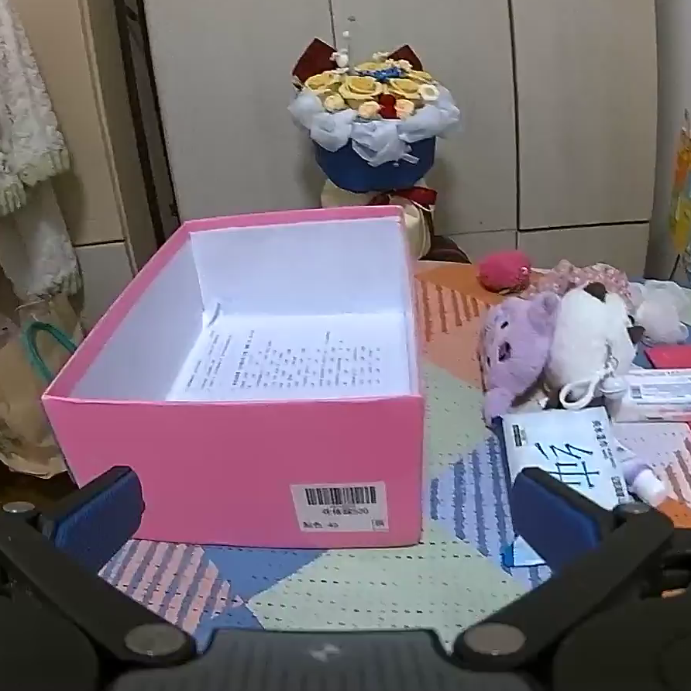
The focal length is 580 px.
distance camera the pink plush ball located at column 506, row 269
The camera's distance to the pink plush ball located at column 506, row 269 comes out to 58.8cm.
Let me know the length of the purple plush located at column 518, row 329.
The physical length of the purple plush located at column 518, row 329 comes to roughly 8.7cm.
Please tell me the depth of the purple plush located at column 518, row 329 as seen from the camera.
The purple plush located at column 518, row 329 lies at roughly 39.6cm from the camera.
